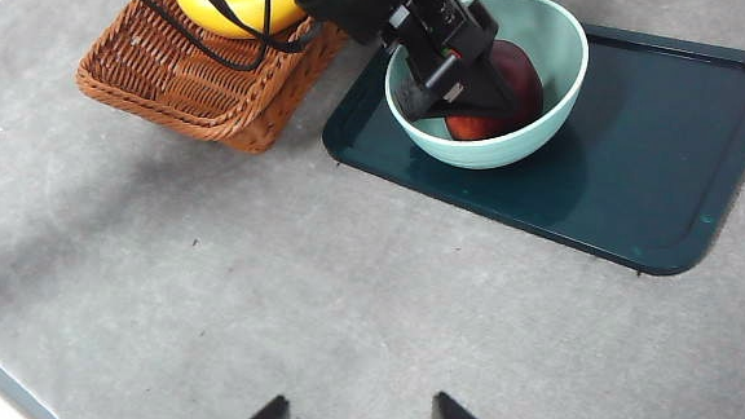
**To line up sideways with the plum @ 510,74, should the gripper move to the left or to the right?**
Right

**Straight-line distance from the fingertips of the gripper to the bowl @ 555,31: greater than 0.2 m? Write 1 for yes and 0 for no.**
1

